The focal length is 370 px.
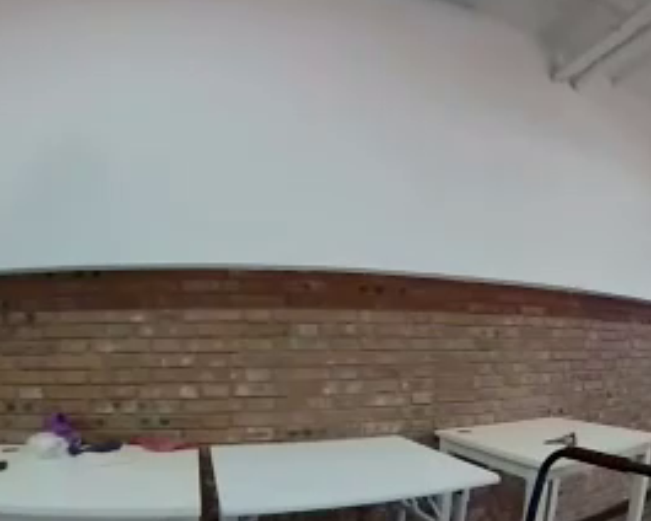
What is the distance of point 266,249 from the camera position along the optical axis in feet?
4.383

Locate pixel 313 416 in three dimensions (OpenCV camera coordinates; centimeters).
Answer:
(-3.0, 60.4, 137.4)

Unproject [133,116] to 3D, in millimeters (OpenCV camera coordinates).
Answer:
(-685, -578, 1288)

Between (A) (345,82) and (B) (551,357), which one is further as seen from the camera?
(B) (551,357)

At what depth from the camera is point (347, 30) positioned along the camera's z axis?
175.6cm

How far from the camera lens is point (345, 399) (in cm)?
143.7

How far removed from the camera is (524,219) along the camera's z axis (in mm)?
1830

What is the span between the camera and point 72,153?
117.2cm

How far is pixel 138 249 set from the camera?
1.177m

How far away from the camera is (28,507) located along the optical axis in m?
0.509

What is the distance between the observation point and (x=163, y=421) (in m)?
1.170

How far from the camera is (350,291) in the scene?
5.121 ft

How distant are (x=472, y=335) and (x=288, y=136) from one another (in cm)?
118.6

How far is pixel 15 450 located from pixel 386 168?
5.906ft

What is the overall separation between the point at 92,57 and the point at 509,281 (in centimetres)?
200.7

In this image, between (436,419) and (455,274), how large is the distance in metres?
0.628

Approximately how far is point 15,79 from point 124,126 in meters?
0.538

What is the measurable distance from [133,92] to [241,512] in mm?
1495

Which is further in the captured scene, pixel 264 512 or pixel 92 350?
pixel 92 350

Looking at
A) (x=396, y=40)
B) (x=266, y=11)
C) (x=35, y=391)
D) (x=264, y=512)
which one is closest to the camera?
(x=264, y=512)

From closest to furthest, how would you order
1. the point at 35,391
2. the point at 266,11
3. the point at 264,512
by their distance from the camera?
the point at 264,512
the point at 35,391
the point at 266,11

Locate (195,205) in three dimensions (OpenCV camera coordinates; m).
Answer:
(-0.451, -0.210, 1.285)

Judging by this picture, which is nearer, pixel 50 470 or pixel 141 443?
pixel 50 470
